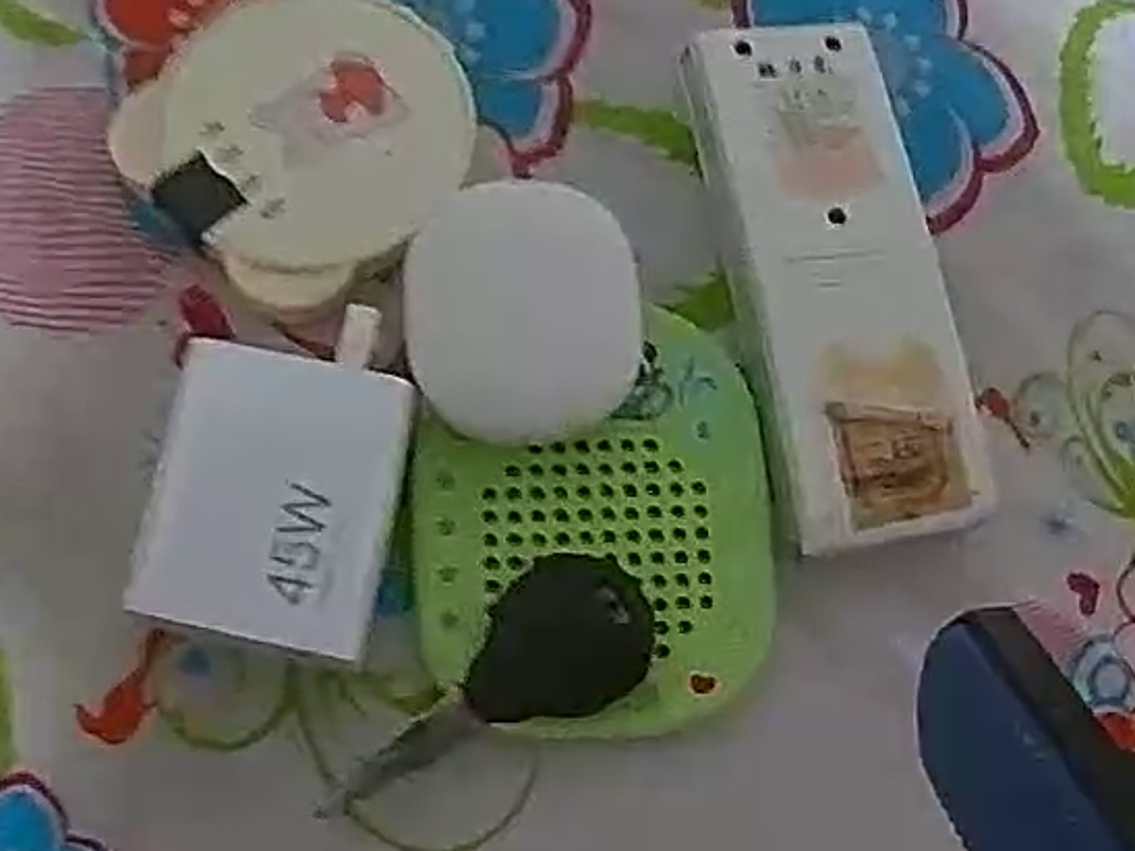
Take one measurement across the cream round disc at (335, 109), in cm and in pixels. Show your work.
Physical span ≈ 7.3 cm
Endpoints: (201, 235), (426, 24)
Span in pixels = √((426 - 201)² + (235 - 24)²) = 308 px
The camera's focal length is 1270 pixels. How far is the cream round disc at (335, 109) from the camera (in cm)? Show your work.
Distance from the camera = focal length × physical span / span in pixels = 1270 × 7.3 / 308 = 30.1 cm
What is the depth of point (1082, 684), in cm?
24.5
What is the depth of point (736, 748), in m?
0.240
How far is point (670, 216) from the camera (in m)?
0.288
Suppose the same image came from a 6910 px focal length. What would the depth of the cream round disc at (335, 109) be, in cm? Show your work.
Distance from the camera = focal length × physical span / span in pixels = 6910 × 7.3 / 308 = 163.8 cm
